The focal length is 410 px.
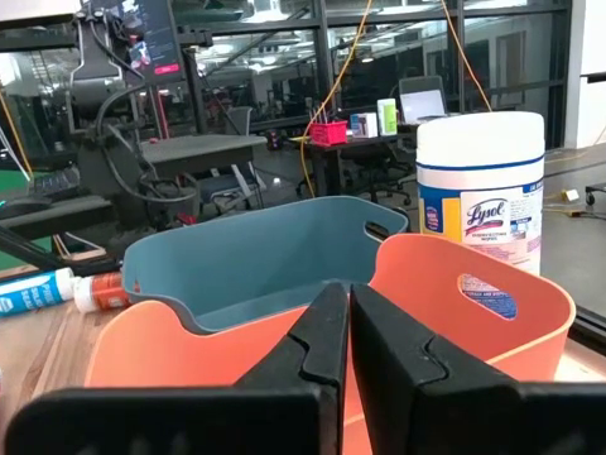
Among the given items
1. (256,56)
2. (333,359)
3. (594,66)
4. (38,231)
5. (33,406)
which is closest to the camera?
(33,406)

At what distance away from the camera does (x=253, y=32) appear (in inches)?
153.63

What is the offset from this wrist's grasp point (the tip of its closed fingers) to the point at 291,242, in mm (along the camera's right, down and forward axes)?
(-28, 0, 441)

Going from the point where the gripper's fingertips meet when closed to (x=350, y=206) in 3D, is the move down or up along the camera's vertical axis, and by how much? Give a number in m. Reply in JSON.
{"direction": "up", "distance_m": 0.046}

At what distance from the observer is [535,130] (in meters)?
0.347

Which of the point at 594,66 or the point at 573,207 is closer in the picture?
the point at 573,207

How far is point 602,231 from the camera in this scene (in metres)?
2.978

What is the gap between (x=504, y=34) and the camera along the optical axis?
4.817 m

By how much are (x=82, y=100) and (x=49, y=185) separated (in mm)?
1100

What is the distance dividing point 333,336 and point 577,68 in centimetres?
620.8

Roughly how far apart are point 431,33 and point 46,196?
4336 millimetres

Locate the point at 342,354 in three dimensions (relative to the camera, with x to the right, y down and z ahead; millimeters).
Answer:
(7, 21, 69)

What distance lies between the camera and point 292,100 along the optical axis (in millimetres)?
4140

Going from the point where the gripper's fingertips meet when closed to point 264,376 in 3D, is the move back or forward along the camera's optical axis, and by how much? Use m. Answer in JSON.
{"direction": "back", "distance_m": 0.049}

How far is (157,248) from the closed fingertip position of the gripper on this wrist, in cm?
42.2

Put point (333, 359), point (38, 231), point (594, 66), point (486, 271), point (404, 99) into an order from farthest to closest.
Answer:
point (594, 66)
point (404, 99)
point (38, 231)
point (486, 271)
point (333, 359)

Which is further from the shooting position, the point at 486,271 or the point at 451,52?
the point at 451,52

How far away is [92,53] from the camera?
54.9 centimetres

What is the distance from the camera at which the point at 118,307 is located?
618 millimetres

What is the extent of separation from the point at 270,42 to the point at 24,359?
401.1 centimetres

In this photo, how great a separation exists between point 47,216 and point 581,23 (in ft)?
19.506

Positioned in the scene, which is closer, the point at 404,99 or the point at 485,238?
the point at 485,238

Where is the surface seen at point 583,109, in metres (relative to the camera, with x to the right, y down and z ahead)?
(3.463, -1.457, 4.958)

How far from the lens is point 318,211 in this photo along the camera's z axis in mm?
549

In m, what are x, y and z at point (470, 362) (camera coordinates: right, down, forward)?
(0.026, 0.021, 0.063)

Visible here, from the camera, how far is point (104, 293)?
0.604m

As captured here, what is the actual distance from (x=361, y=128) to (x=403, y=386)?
3.097 m
